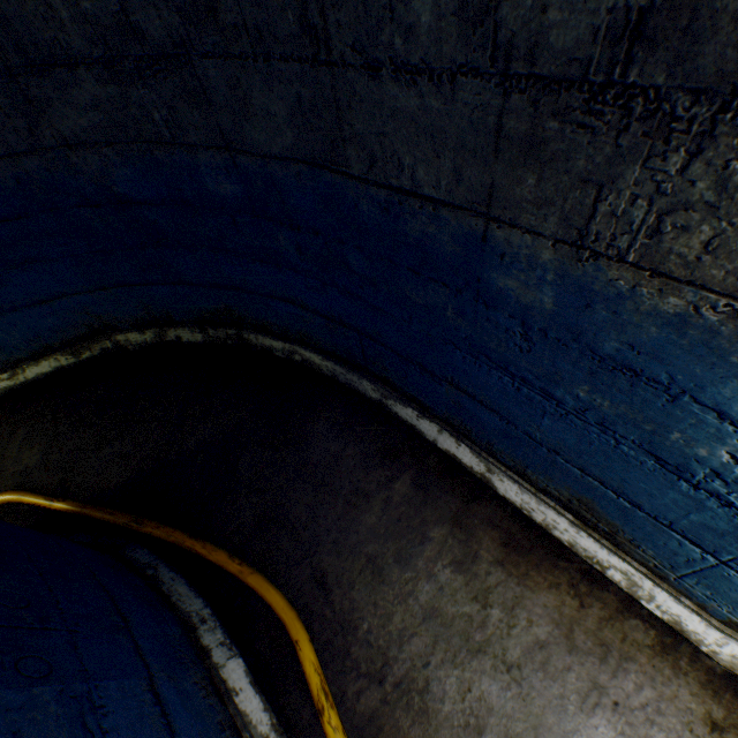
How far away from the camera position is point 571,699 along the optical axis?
1.60m

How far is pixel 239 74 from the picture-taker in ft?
4.55

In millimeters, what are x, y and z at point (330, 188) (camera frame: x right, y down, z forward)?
(-160, -746, 1526)

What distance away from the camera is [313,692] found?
5.54ft

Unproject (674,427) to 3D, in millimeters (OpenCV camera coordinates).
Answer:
(908, 173, 1099)

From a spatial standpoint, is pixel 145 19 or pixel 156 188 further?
pixel 156 188

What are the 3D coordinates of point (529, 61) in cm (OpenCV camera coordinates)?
(34, -65, 78)

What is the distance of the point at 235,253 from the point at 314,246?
0.75 metres

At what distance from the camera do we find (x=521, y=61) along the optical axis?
0.79 metres

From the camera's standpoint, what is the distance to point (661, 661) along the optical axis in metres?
1.63

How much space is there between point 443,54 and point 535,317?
77 cm

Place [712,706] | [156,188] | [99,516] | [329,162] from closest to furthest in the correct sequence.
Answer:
[329,162]
[712,706]
[156,188]
[99,516]

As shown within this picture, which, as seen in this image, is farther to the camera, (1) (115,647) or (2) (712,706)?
(2) (712,706)

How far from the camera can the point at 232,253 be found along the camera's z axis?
2375mm

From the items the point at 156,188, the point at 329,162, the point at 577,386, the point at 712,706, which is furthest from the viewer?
the point at 156,188

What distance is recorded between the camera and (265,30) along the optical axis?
3.93 feet

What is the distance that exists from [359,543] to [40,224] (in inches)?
116

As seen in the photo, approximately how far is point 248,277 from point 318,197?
1.08 metres

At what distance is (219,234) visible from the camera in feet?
7.50

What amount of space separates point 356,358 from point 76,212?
209cm

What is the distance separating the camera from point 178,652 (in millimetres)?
1613

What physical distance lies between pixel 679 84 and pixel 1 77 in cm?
284

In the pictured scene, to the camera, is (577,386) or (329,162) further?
(329,162)
